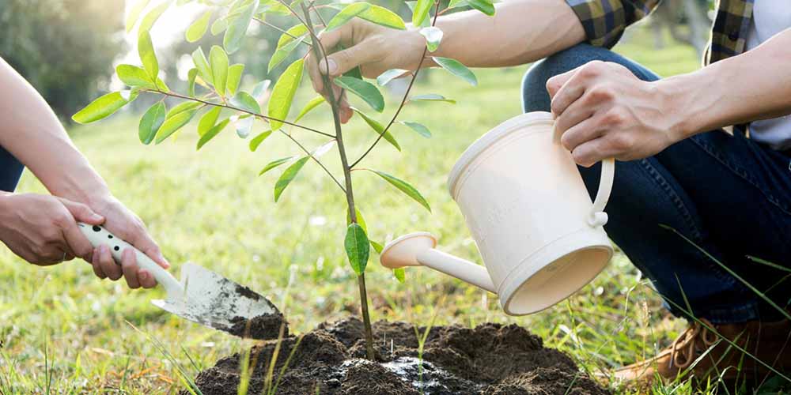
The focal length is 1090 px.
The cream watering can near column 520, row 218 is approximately 6.3 inches in width.
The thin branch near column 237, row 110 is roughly 0.1 inches across.
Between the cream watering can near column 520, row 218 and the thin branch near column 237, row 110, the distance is 11.3 inches.
